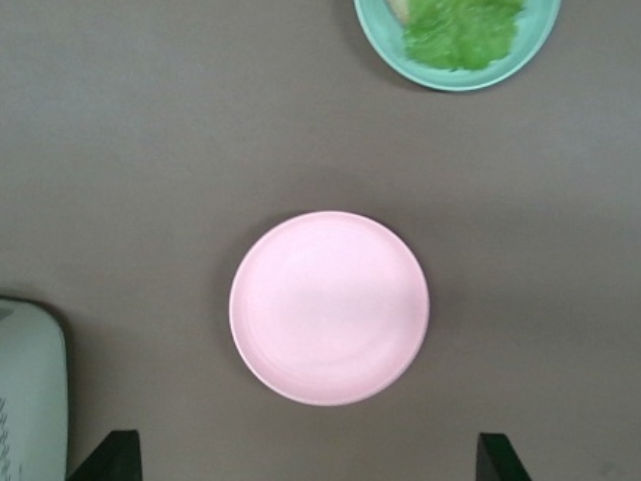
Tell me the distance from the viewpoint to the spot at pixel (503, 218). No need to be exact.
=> 0.59 m
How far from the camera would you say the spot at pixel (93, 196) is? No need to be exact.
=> 0.56 m
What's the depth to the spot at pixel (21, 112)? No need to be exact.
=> 0.55 m
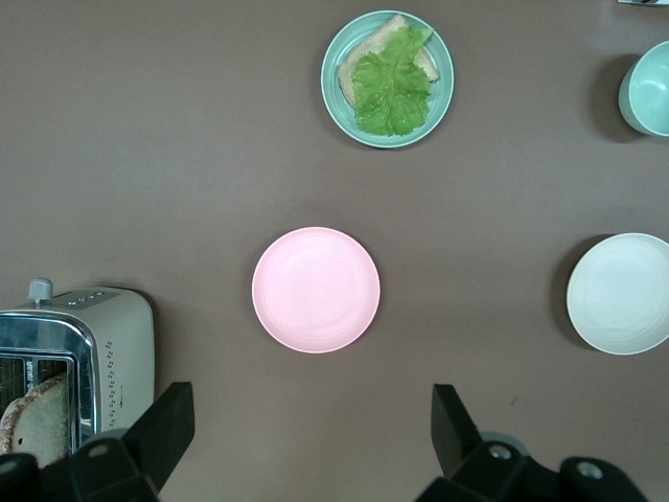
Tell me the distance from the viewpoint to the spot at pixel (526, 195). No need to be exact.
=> 0.64 m
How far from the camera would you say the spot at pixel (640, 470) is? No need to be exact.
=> 0.70 m
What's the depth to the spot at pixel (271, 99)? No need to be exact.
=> 0.62 m
